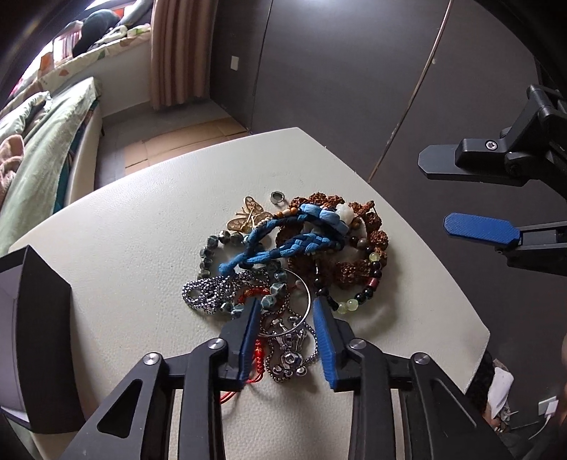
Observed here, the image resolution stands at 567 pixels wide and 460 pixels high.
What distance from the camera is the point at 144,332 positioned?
4.37 inches

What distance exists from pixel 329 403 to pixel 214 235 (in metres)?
0.144

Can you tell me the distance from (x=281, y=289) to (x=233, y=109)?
1322mm

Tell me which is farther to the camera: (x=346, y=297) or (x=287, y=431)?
(x=346, y=297)

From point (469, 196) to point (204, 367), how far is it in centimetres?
56.7

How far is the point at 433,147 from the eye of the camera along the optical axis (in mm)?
78

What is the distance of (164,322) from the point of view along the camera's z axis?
11.8cm

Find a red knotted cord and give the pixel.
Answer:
[258, 357]

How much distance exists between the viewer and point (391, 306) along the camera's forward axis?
150 mm

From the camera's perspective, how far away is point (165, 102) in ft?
3.433

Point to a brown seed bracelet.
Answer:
[368, 226]

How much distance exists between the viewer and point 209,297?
0.421 ft

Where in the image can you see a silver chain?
(209,293)

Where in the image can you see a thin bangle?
(307, 301)

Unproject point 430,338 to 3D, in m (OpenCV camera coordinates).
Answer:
(0.118, 0.075, 0.137)

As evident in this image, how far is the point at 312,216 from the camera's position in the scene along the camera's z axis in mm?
145

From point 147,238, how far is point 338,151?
656 mm

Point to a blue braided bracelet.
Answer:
(293, 243)

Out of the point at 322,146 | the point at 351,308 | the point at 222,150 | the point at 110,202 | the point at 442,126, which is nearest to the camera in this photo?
the point at 351,308

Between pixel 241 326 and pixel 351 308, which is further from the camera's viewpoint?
pixel 351 308

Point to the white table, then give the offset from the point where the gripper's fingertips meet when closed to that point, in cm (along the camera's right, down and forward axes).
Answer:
(141, 230), offset (-11.7, -4.8, 2.0)

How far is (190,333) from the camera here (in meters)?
0.119

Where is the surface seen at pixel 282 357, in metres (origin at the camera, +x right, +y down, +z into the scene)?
(-0.001, 0.064, 0.115)
